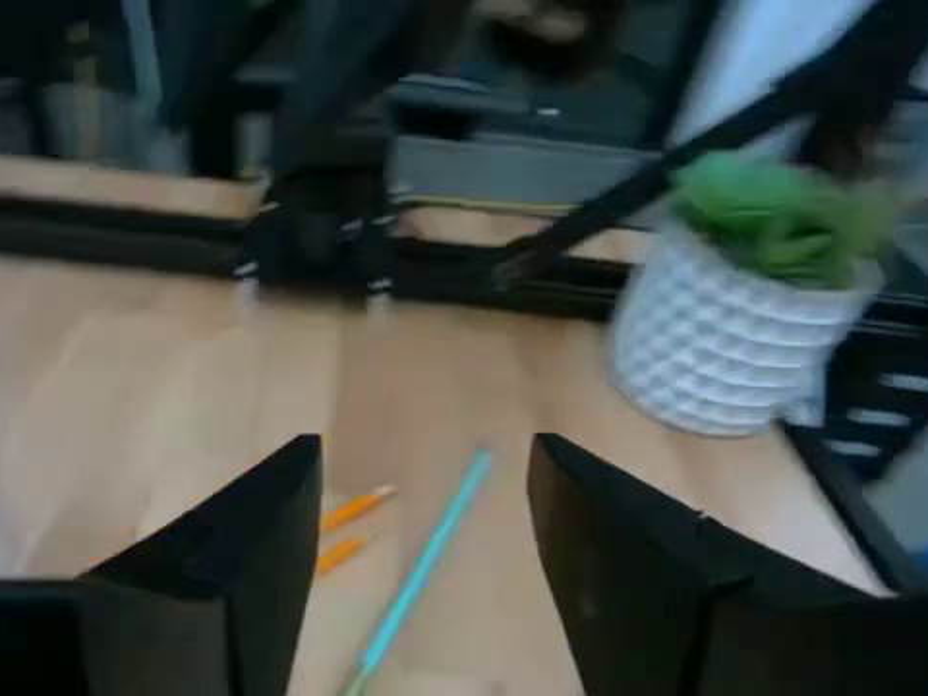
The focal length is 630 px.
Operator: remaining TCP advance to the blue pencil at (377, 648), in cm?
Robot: 13.1 cm along the approach axis.
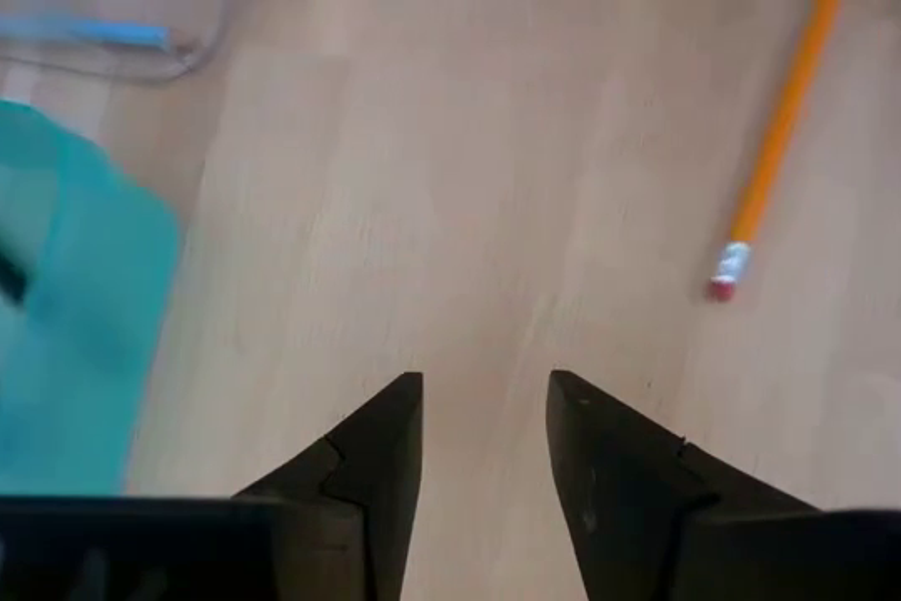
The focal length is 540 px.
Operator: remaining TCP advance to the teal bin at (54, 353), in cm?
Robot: 4.2 cm along the approach axis.
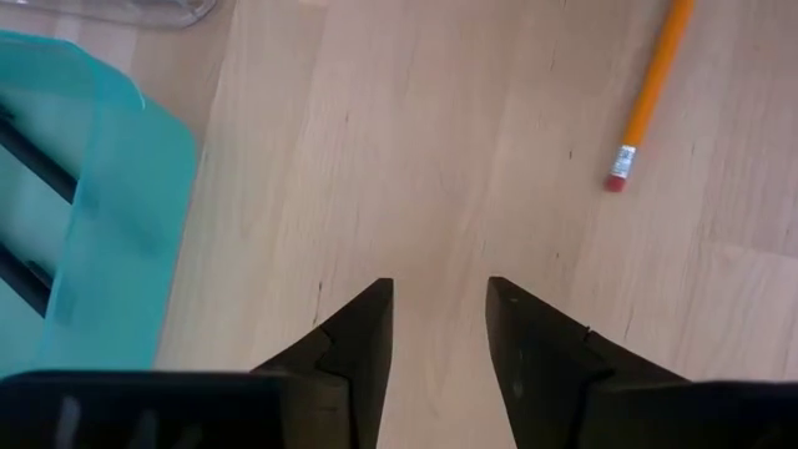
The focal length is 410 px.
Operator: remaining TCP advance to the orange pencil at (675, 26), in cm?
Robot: 10.3 cm along the approach axis.
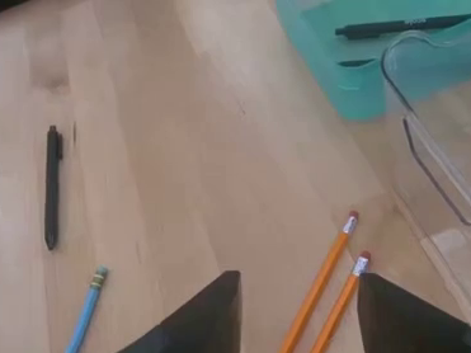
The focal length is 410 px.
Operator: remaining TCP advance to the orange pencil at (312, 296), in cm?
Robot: 15.2 cm along the approach axis.
